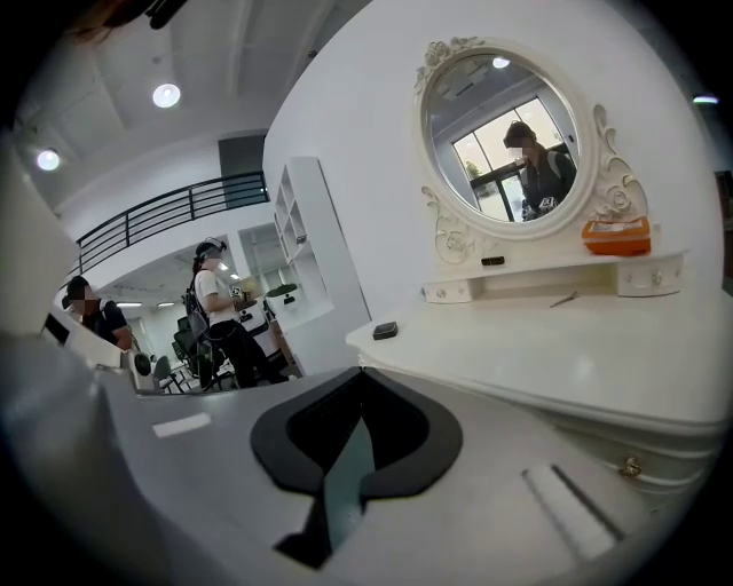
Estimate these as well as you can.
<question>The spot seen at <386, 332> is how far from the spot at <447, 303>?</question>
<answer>9.6 inches</answer>
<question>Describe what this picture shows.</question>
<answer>A wide, fisheye view from a gripper shows a white dressing table with an ornate mirror and a few small items on it, with people wearing headgear in the room to the left and another person reflected in the mirror.</answer>
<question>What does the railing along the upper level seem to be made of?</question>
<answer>It seems to be made of black metal.</answer>
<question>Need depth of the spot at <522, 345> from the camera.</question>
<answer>9.2 inches</answer>
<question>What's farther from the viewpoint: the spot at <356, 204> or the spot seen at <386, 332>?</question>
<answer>The spot at <356, 204></answer>
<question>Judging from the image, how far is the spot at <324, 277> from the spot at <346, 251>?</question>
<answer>10.0 inches</answer>
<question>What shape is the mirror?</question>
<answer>Roughly round or oval</answer>
